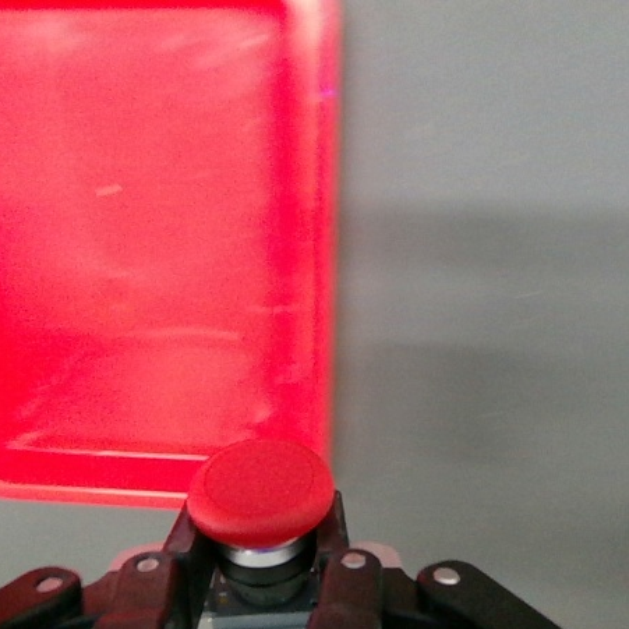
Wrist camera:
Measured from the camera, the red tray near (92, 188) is 0.313 m away.
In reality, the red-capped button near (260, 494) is 0.036 m wide.
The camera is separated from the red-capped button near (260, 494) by 0.133 m.
